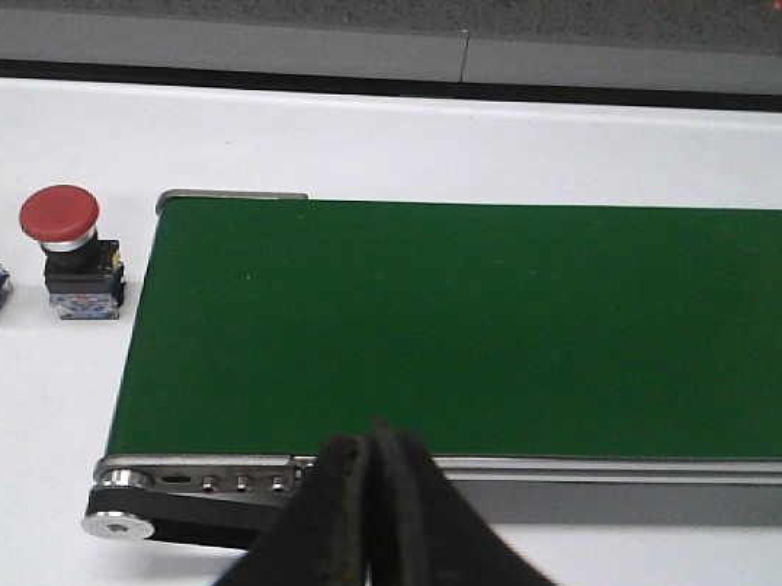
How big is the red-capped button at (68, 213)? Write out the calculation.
Physical span: about 3.7 cm
Opposite edges: (21, 213), (98, 213)
Span in the image = 98 - 21 = 77 px
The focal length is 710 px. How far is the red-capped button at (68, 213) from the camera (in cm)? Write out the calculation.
Depth = focal length * physical span / span in the image = 710 * 3.7 / 77 = 34.1 cm
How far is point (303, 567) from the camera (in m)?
0.076
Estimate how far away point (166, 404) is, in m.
0.306
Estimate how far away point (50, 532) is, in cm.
34.1
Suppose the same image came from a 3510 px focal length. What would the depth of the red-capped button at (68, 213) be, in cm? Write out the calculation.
Depth = focal length * physical span / span in the image = 3510 * 3.7 / 77 = 168.7 cm
